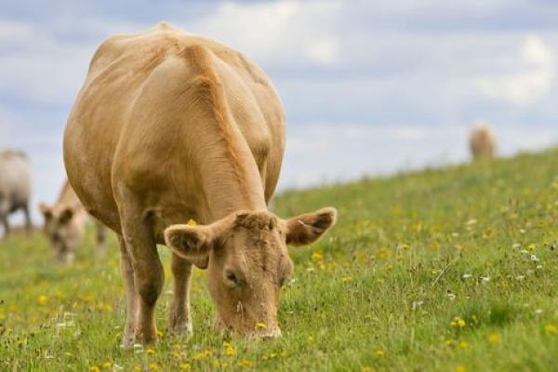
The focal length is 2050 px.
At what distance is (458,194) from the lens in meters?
35.4

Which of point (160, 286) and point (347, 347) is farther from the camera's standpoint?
point (160, 286)

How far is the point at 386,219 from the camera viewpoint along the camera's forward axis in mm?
30391

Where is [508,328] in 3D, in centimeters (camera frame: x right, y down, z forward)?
(132, 82, 1178)

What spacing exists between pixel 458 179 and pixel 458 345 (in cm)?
3002

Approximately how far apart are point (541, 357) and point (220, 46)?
909cm

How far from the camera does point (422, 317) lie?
13.7m

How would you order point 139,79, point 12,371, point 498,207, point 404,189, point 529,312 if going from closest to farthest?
point 529,312 → point 12,371 → point 139,79 → point 498,207 → point 404,189

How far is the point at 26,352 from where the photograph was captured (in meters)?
15.7

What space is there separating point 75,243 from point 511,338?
37.2 m

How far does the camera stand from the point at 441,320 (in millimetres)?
12914

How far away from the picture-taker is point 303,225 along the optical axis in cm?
1427

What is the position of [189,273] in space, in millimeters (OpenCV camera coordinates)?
(-804, 788, 18344)

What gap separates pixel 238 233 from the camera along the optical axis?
44.4 ft

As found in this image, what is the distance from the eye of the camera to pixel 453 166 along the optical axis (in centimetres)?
4937

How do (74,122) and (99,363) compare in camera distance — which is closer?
(99,363)

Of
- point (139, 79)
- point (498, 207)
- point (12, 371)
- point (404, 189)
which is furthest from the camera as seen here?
point (404, 189)

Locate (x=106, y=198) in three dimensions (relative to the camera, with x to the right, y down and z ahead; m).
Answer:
(-1.54, 0.11, 18.23)

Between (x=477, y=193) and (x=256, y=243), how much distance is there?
21.8m

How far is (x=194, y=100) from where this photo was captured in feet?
51.0

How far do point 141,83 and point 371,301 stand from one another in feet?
9.79

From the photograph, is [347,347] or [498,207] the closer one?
[347,347]

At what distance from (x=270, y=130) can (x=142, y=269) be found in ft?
6.83
